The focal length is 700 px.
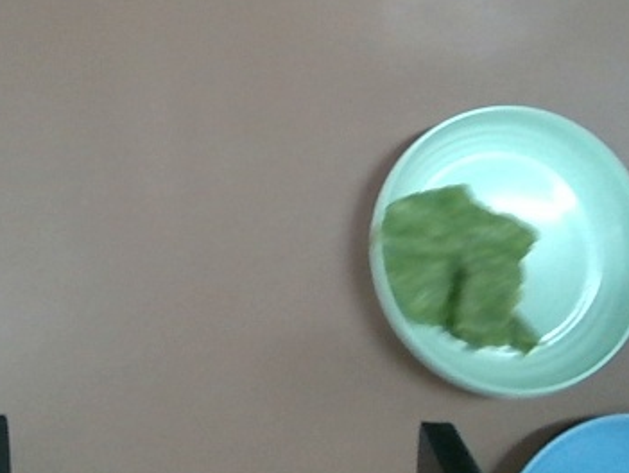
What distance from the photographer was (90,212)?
0.469 m

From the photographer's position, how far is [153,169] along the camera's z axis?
479 mm

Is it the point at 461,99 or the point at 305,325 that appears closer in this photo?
the point at 305,325

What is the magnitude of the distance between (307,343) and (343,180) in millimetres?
118

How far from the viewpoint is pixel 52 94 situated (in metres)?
0.471

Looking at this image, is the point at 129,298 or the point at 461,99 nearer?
the point at 129,298

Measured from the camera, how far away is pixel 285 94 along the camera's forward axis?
0.498 m

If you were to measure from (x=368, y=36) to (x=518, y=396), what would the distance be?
0.903 feet

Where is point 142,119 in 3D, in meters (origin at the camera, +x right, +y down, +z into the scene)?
(-0.122, -0.083, 0.480)

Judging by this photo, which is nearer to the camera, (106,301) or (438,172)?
(106,301)

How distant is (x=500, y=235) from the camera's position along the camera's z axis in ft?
1.632

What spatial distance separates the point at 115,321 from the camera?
467mm

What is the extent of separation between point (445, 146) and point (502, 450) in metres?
0.216

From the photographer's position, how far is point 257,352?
18.95 inches

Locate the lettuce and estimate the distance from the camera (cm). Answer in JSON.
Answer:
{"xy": [459, 269], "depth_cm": 48.7}

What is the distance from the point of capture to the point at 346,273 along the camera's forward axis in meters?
0.496

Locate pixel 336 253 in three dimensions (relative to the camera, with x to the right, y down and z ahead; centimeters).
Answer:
(1.4, 1.1, 49.6)

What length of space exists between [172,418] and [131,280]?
9.7 centimetres
